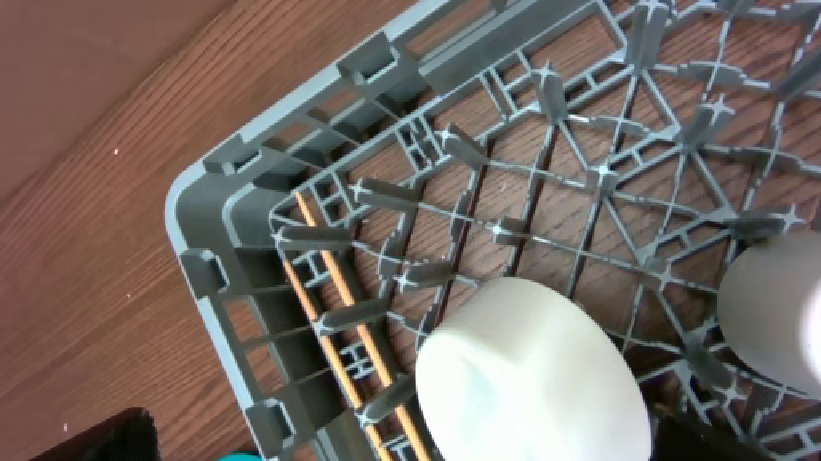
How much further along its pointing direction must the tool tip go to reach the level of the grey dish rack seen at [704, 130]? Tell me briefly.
Around 6.5 in forward.
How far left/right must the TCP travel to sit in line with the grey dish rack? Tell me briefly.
Roughly 5.4 in to the right.
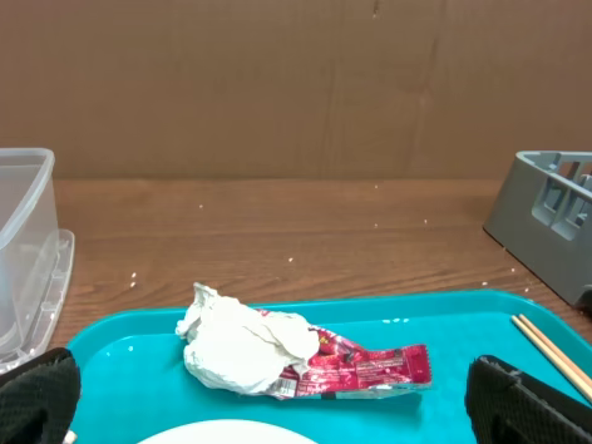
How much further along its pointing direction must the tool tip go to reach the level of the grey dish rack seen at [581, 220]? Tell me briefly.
Around 11.8 in forward.
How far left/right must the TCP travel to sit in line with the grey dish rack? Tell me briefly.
Roughly 12.2 in to the right.
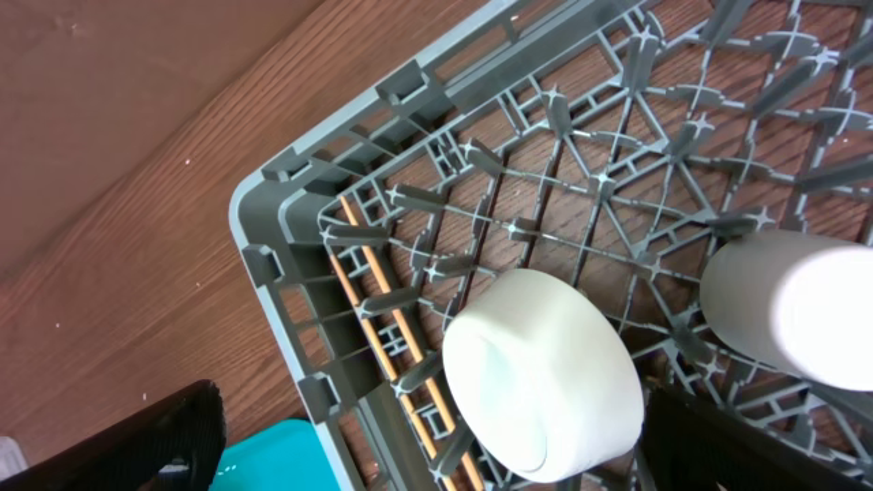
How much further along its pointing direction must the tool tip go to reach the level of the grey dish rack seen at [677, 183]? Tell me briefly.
Around 8.1 in forward.
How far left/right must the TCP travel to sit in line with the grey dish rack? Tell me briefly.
Roughly 6.2 in to the right.
